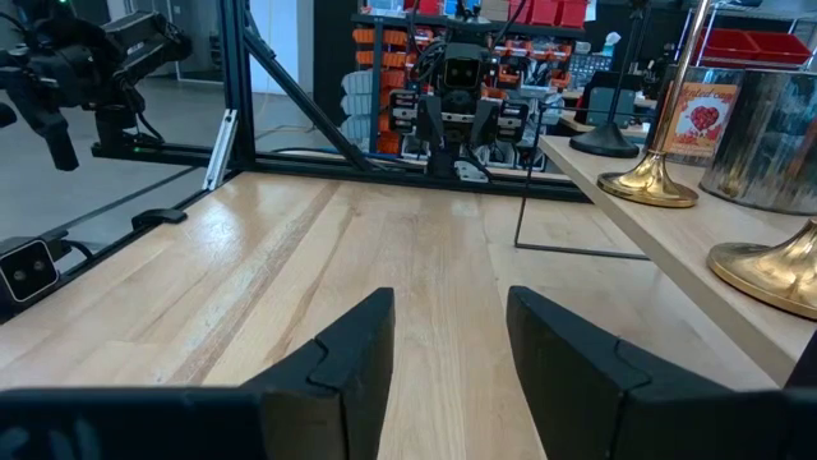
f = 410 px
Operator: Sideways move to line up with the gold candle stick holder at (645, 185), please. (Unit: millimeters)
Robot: right 152
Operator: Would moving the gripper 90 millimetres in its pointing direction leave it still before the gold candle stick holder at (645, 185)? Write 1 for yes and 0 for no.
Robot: 1
